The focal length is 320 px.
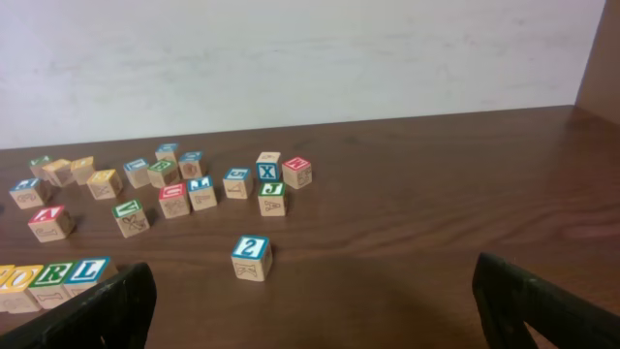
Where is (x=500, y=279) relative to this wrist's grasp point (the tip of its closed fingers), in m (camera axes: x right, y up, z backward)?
(0.051, 0.007, 0.013)

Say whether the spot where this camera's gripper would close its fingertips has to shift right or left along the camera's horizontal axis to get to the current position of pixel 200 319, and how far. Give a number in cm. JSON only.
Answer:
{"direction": "left", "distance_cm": 9.2}

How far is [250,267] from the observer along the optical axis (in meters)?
0.292

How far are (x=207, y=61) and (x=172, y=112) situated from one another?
0.407ft

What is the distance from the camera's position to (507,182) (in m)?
0.411

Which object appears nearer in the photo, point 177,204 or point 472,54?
point 177,204

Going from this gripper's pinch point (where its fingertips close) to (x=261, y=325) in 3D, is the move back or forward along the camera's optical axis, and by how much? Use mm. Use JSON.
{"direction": "forward", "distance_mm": 168}

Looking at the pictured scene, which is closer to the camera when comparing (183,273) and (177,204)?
(183,273)

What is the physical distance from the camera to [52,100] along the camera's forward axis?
1.896 ft

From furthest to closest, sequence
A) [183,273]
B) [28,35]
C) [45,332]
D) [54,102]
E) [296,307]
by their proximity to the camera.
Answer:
[54,102] → [28,35] → [183,273] → [296,307] → [45,332]

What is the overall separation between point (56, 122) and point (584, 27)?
0.990m

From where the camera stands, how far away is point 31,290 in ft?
0.903

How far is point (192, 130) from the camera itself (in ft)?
2.037

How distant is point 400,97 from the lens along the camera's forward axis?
1.983 feet

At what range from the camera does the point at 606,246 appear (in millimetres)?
307

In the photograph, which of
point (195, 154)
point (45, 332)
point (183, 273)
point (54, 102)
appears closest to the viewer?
point (45, 332)

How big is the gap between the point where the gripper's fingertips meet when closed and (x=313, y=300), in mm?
201

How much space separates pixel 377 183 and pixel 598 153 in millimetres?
335

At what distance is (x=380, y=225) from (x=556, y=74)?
52.2 centimetres

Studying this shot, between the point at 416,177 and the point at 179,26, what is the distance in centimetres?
45.3

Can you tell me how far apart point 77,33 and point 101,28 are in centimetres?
4.3

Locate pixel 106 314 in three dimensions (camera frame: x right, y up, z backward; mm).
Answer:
(-46, -33, -72)

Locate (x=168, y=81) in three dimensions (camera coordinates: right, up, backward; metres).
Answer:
(-0.253, 0.166, -0.570)

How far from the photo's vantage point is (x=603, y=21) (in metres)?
0.548

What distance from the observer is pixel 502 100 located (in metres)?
0.615

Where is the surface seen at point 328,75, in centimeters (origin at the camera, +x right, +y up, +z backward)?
(4.1, 18.0, -57.8)

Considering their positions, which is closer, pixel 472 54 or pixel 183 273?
pixel 183 273
